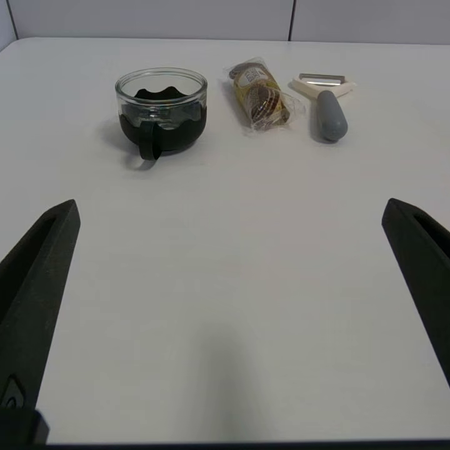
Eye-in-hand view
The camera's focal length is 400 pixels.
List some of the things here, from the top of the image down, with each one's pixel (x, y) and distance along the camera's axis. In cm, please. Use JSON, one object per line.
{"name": "clear plastic snack package", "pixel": [265, 105], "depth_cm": 37.0}
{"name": "black glass cup", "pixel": [161, 110], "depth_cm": 31.3}
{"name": "grey handled peeler", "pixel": [333, 125], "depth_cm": 36.1}

